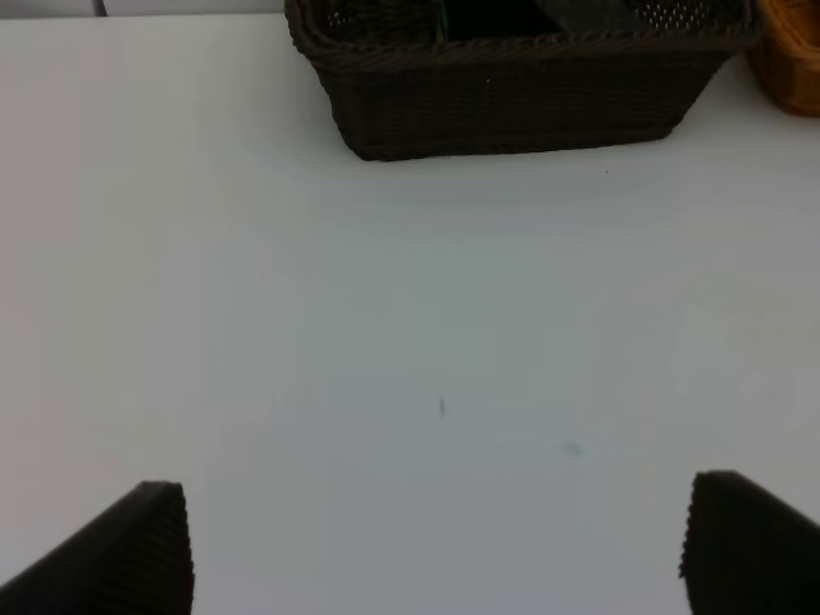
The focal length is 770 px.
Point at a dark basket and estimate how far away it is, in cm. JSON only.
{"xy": [408, 99], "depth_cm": 48.0}
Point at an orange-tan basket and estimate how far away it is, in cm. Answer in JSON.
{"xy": [784, 60], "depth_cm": 55.4}
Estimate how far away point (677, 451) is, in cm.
42.4
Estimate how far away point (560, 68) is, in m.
0.473
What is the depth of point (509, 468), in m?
0.412
